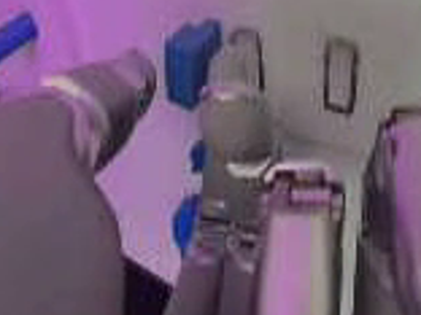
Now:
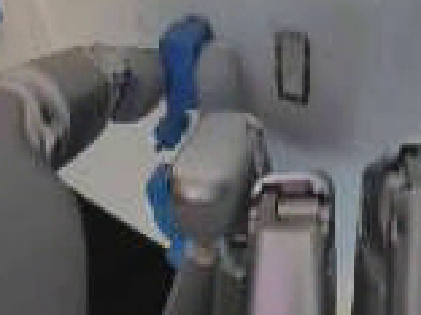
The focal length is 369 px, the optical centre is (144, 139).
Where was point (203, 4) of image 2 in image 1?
[251, 16]
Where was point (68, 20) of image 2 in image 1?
[108, 40]
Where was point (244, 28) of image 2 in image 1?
[290, 39]
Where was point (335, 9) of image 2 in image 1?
[380, 18]
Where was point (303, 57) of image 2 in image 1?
[350, 66]
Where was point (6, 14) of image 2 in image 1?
[43, 31]
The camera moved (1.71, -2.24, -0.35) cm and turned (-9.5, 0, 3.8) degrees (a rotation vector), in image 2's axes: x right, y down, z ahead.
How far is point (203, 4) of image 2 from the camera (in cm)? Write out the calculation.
Match in image 1: (251, 16)
Lens distortion: too large to triangulate
Depth by eye ≈ 13.0 cm
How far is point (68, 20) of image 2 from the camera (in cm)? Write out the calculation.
Match in image 1: (108, 40)
Lens distortion: too large to triangulate
Depth by eye ≈ 18.9 cm
